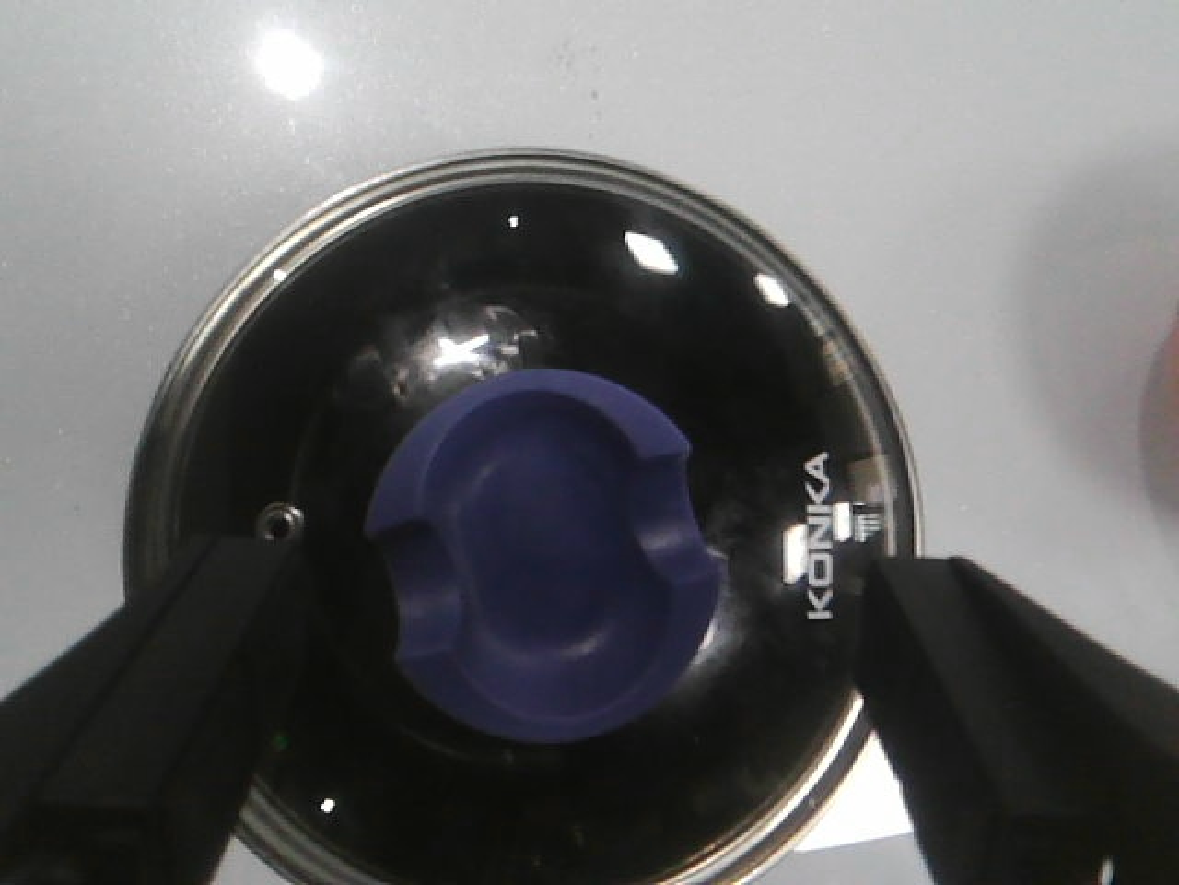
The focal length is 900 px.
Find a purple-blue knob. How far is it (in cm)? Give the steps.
Position in the image: (544, 555)
Opposite edges: (494, 378), (594, 737)
Apparent size = √((594 - 494)² + (737 - 378)²) = 373 px
Real size ≈ 6.0 cm
Depth = focal length × real size / apparent size = 900 × 6.0 / 373 = 14.5 cm
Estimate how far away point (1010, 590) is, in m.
0.094
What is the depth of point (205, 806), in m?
0.079
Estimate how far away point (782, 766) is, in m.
0.195
